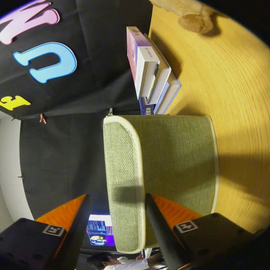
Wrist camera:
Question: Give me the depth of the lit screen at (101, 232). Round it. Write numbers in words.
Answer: Seventy-six centimetres

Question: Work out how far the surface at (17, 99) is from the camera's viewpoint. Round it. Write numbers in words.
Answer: Seventy-two centimetres

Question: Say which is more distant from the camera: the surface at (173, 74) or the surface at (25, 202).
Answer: The surface at (25, 202)

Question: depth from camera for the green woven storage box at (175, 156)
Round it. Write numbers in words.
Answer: Eighteen centimetres

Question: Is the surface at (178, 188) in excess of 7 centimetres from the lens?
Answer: Yes

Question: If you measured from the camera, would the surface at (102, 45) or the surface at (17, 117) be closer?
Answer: The surface at (102, 45)

